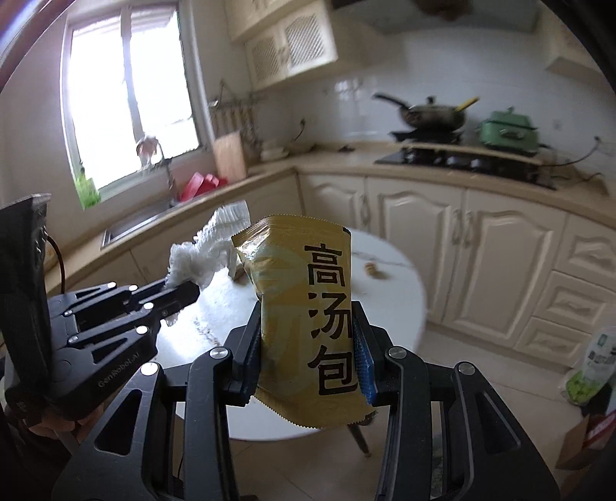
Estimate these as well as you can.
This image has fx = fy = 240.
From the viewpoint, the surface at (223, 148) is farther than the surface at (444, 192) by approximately 45.0 centimetres.
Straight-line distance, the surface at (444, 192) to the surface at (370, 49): 107.2 centimetres.
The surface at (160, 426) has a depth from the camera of 4.6 centimetres.
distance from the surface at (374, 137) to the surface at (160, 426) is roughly 162.2 centimetres
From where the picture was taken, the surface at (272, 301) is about 9.6 centimetres away.
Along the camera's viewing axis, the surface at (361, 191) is 97.3 centimetres out.
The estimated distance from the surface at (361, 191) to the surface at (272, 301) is 95.0 centimetres.
